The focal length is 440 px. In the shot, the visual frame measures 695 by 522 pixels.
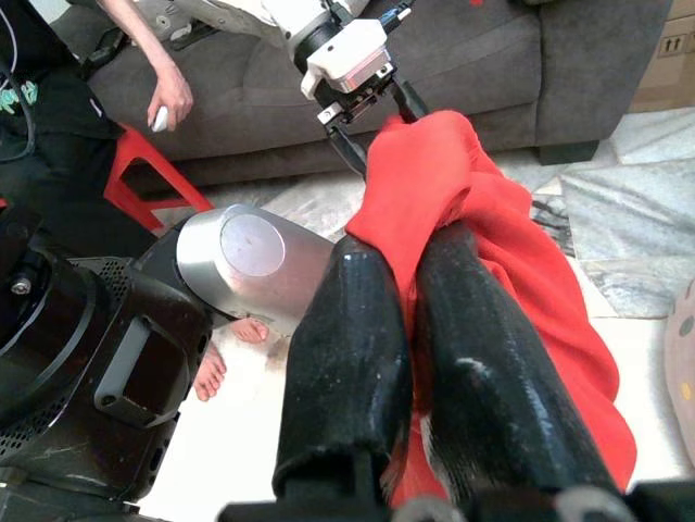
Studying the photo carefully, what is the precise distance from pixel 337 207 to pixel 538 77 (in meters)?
0.551

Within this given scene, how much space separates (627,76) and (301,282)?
29.69 inches

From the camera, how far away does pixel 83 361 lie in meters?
0.195

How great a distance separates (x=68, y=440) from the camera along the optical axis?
7.39 inches

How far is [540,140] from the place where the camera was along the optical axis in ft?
2.763

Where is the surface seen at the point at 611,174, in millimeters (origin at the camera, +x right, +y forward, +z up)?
(582, 966, 180)

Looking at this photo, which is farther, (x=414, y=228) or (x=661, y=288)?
(x=661, y=288)

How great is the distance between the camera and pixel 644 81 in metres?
0.858

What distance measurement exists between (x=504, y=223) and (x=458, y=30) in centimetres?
78.4

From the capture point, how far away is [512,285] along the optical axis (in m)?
0.104

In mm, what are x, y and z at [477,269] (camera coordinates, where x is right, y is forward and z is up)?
(19, 63, -2)

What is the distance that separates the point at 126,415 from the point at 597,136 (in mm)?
896

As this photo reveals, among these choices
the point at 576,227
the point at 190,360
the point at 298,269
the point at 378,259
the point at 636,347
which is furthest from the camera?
the point at 576,227

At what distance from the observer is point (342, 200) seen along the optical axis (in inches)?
45.39

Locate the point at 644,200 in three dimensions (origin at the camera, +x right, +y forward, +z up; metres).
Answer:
(0.636, 0.939, 0.119)

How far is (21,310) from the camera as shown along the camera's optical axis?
0.180 metres

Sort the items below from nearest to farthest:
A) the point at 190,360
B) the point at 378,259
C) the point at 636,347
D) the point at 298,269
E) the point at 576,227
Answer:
the point at 378,259
the point at 190,360
the point at 298,269
the point at 636,347
the point at 576,227

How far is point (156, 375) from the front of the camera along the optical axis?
22.1 cm

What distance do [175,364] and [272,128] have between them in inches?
32.48

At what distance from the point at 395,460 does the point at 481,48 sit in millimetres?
831

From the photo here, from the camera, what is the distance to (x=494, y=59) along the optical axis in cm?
76.6

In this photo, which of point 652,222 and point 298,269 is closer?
point 298,269

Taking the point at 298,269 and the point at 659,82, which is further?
the point at 659,82
